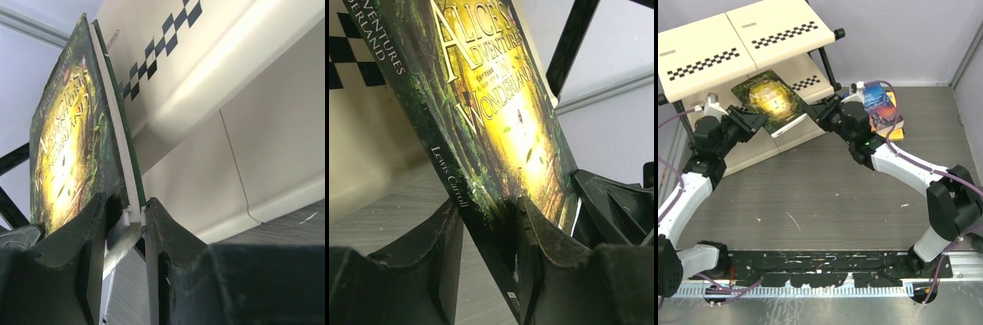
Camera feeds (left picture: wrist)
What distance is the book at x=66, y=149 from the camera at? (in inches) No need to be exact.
9
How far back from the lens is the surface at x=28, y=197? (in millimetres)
634
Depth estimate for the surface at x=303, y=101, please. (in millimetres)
342
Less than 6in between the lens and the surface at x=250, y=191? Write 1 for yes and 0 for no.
0
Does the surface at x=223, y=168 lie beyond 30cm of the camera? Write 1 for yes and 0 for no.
1
